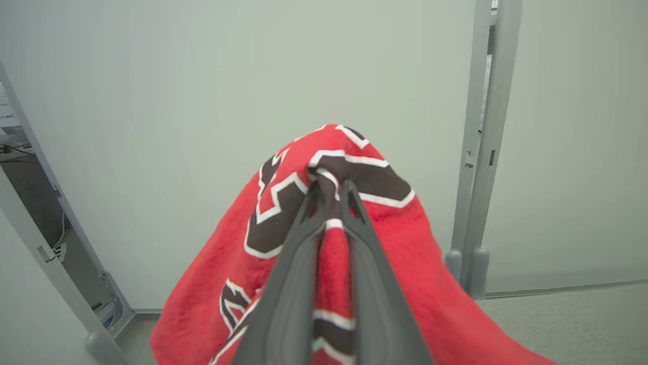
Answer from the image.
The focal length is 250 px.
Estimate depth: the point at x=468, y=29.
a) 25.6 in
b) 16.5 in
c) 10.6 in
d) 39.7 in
b)
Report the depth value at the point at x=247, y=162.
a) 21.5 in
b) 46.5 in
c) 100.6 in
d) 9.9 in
a)
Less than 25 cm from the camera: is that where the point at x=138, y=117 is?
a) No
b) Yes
a)
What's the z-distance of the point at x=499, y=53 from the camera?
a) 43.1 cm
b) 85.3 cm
a)
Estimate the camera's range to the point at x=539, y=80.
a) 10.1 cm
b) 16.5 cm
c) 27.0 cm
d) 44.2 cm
d)
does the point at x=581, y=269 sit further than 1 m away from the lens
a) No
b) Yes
a)
